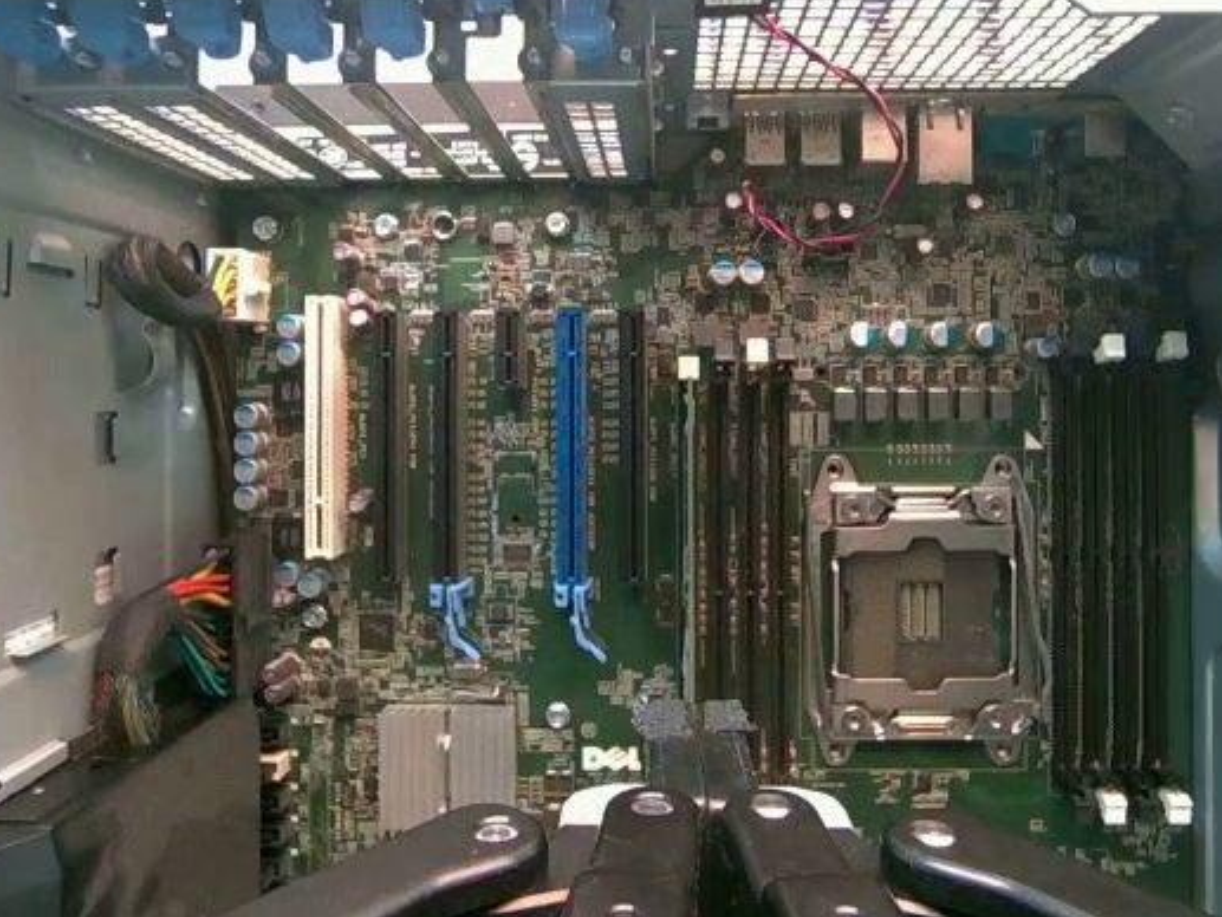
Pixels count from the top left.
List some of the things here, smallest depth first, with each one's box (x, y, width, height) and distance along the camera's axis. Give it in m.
- black cable bundle: [92, 586, 90, 161]; 0.245 m
- black cable bundle: [104, 234, 130, 300]; 0.254 m
- green circuit board: [234, 111, 960, 789]; 0.296 m

